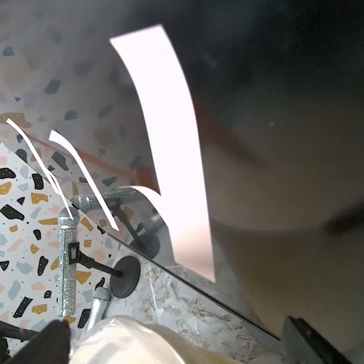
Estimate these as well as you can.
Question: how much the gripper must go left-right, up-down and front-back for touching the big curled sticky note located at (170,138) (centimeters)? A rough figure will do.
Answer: The three-part move needed to put the fingertips on the big curled sticky note located at (170,138) is 0 cm to the left, 6 cm up and 3 cm forward.

